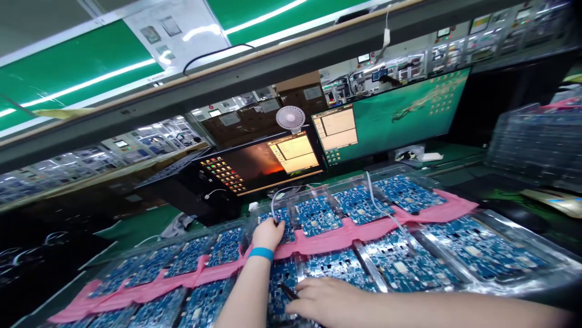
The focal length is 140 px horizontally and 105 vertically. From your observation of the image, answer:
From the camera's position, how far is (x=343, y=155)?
2.025 ft

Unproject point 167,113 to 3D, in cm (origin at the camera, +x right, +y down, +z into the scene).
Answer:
(-63.7, -32.6, 71.3)

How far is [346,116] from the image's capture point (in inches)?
19.61

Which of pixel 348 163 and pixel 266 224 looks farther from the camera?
pixel 348 163

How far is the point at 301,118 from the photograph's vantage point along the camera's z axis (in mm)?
476

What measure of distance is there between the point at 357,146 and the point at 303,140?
0.771 ft

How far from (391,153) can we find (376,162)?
9.4cm

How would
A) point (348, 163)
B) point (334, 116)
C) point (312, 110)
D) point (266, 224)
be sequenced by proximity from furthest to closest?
point (312, 110), point (348, 163), point (334, 116), point (266, 224)

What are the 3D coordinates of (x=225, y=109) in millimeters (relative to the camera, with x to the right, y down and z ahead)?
(-1504, -1499, 3023)

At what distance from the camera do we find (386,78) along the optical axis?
2828 millimetres

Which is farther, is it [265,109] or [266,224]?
[265,109]

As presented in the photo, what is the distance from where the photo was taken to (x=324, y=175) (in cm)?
76.2

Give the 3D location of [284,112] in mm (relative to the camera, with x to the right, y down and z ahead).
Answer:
(-38, -218, 460)

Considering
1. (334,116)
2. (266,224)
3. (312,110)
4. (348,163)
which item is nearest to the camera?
(266,224)

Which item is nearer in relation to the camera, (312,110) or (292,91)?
(292,91)

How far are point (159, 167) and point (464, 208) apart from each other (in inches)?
55.05

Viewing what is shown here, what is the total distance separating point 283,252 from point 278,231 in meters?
0.063

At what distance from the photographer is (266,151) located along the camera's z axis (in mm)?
535

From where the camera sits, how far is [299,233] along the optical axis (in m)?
0.391

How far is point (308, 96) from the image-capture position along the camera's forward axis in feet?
2.697

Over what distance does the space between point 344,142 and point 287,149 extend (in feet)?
0.761

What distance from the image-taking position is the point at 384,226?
32.7cm

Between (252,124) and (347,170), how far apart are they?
0.651 meters
